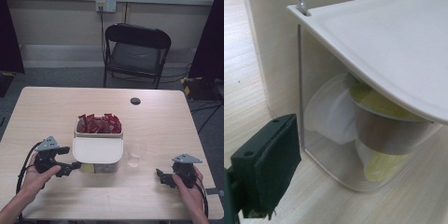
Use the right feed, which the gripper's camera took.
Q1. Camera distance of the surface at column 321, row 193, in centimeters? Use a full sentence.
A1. The surface at column 321, row 193 is at a depth of 16.1 cm.

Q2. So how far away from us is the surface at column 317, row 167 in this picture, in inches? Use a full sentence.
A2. Seen from the camera, the surface at column 317, row 167 lies at a depth of 6.9 in.

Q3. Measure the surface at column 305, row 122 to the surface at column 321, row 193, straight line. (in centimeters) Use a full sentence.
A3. The surface at column 321, row 193 lies at a distance from the surface at column 305, row 122 of about 5.9 cm.

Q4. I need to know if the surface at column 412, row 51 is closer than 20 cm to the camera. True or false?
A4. True.

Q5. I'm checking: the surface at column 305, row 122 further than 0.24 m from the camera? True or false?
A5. False.

